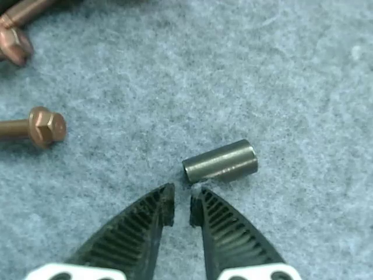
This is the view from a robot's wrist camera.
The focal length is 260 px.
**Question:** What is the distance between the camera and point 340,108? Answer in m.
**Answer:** 0.147 metres

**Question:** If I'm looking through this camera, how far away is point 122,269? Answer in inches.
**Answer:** 3.0 inches

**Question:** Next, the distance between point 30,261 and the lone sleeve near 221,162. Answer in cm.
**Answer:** 10.4 centimetres

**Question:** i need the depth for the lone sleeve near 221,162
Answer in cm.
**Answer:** 12.6 centimetres

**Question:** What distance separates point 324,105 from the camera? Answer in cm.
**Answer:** 14.7 centimetres

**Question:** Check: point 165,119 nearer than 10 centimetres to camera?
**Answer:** no

